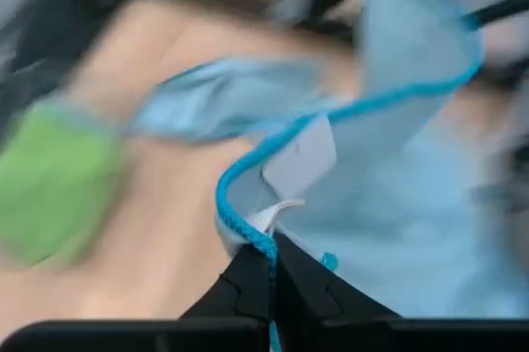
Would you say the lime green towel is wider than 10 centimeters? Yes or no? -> Yes.
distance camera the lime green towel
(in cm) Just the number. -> 43.7
